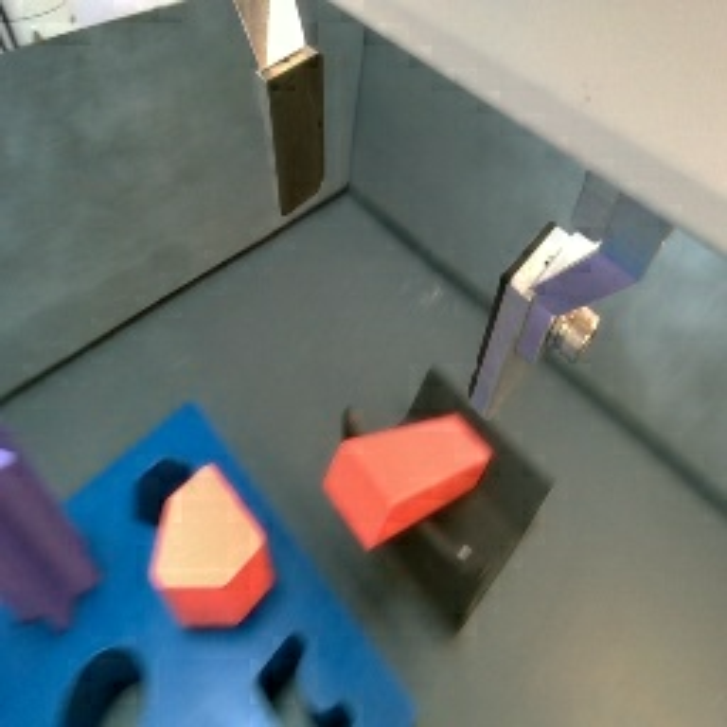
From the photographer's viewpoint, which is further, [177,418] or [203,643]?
[177,418]

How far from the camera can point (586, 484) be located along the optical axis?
37.3 cm

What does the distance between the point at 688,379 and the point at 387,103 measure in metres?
0.401

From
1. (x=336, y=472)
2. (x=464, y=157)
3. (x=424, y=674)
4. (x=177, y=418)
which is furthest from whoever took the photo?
(x=464, y=157)

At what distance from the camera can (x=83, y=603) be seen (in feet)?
0.864

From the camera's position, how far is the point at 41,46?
1.344 ft

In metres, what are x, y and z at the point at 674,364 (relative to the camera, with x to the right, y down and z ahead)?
(0.279, -0.001, 0.385)

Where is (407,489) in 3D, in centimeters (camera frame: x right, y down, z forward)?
(2.9, 5.1, 24.8)

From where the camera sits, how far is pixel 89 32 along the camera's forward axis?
0.430 metres

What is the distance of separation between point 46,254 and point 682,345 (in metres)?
0.578

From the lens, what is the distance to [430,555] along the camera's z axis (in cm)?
29.0

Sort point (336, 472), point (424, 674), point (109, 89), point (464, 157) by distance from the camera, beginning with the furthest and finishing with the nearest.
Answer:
point (464, 157)
point (109, 89)
point (424, 674)
point (336, 472)

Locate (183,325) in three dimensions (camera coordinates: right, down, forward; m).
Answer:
(-0.177, -0.032, 0.456)

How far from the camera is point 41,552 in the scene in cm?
23.1

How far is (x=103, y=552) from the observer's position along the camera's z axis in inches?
11.01

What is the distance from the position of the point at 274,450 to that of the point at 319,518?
0.063m

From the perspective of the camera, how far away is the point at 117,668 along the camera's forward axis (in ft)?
0.869

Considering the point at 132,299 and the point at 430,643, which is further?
the point at 132,299

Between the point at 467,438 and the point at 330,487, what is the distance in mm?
140

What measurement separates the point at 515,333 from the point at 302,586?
0.685ft

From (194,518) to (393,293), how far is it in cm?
30.7

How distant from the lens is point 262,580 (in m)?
0.250
